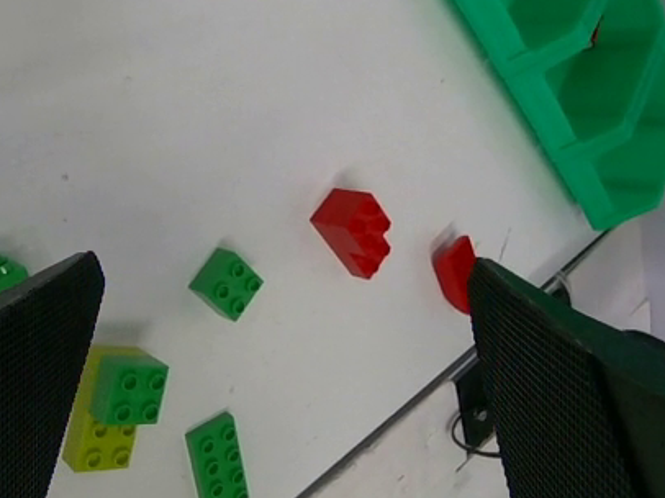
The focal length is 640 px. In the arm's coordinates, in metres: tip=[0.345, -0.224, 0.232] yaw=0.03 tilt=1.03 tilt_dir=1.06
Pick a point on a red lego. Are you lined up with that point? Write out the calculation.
Red lego: pixel (351, 221)
Spot straight below the gripper: (8, 202)
Error right in the image ~ 0.206 m
Error up in the image ~ -0.018 m
Image right, in the arm's axes = (cos(yaw), sin(yaw)) = (cos(0.03), sin(0.03)) = (1.000, 0.030)
Image up, in the arm's axes = (-sin(yaw), cos(yaw)) = (-0.030, 1.000)
Move = error right * image right + error up * image up = 0.206 * (1.000, 0.030) + (-0.018) * (-0.030, 1.000) = (0.207, -0.012) m
Target = tip + move = (0.345, -0.224) + (0.207, -0.012) = (0.552, -0.236) m
Length of the move = sqrt(0.207**2 + (-0.012)**2) = 0.207 m
Lined up (within 0.02 m)? 0.207 >= 0.02, so no
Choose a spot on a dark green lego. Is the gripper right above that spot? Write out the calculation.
Dark green lego: pixel (213, 443)
Spot straight below the gripper: (8, 202)
Error right in the image ~ 0.119 m
Error up in the image ~ -0.157 m
Image right, in the arm's axes = (cos(yaw), sin(yaw)) = (cos(0.03), sin(0.03)) = (1.000, 0.030)
Image up, in the arm's axes = (-sin(yaw), cos(yaw)) = (-0.030, 1.000)
Move = error right * image right + error up * image up = 0.119 * (1.000, 0.030) + (-0.157) * (-0.030, 1.000) = (0.124, -0.153) m
Target = tip + move = (0.345, -0.224) + (0.124, -0.153) = (0.469, -0.377) m
Length of the move = sqrt(0.124**2 + (-0.153)**2) = 0.197 m
Lined up (within 0.02 m)? 0.197 >= 0.02, so no
